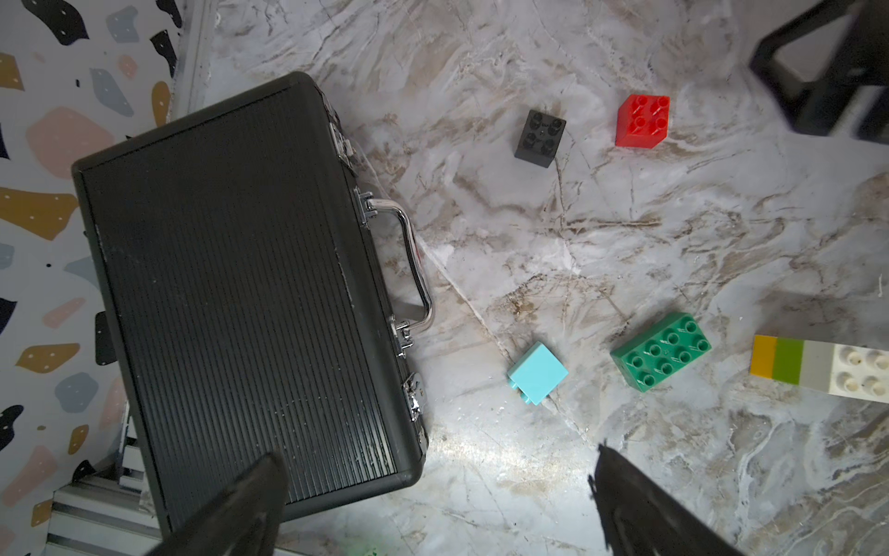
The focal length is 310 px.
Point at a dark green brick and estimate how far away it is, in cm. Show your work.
Location: (662, 350)
Edge pixels: (623, 375), (698, 326)
Size in the image = sqrt((698 - 623)**2 + (375 - 326)**2) = 90 px
Real size ~ 6.8 cm
Depth = focal length * real size / size in the image = 310 * 6.8 / 90 = 23.4 cm
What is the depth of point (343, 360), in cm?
22.1
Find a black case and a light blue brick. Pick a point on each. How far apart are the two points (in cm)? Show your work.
Black case: at (260, 342), depth ~ 22.6 cm
Light blue brick: at (538, 371), depth ~ 25.9 cm
Gap in the image plane ~ 21.3 cm
Depth gap = 25.9 - 22.6 = 3.3 cm
Straight-line distance = sqrt(gap in the image plane**2 + depth gap**2) = sqrt(21.3**2 + 3.3**2) = 21.6 cm
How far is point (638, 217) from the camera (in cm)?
27.1
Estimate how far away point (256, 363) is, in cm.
22.7
